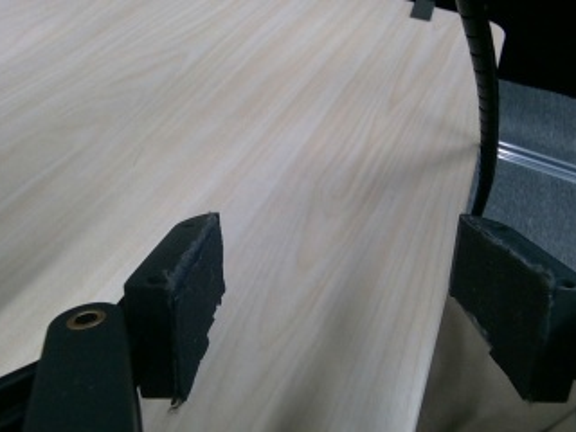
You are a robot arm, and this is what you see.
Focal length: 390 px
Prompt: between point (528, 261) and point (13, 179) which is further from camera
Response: point (13, 179)

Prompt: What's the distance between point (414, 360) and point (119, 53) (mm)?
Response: 307 millimeters

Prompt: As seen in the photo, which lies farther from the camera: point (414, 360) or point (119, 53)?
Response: point (119, 53)

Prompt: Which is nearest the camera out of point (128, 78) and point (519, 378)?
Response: point (519, 378)

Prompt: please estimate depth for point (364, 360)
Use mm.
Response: 164 millimeters

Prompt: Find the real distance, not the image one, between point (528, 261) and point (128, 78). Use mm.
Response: 294 millimeters

